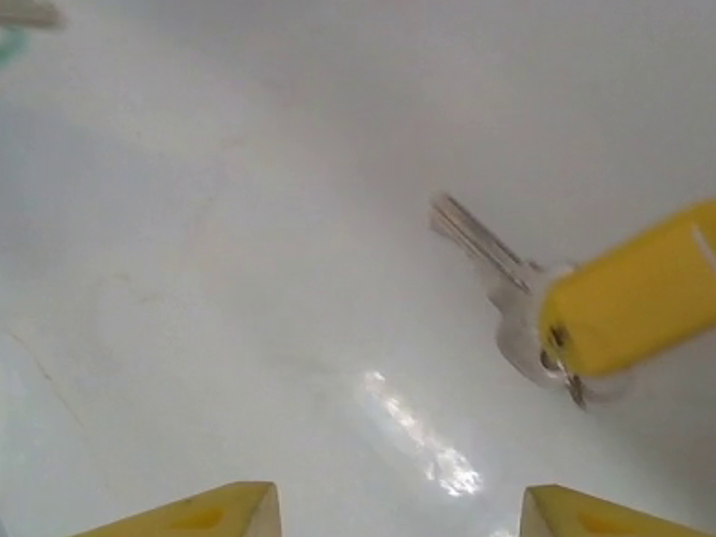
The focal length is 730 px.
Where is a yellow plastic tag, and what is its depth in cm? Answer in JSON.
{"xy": [709, 262], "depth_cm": 13.8}
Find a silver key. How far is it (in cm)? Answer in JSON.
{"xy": [515, 284], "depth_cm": 16.1}
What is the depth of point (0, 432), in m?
0.27
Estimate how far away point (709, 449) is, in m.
0.13
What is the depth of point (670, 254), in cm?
14.2
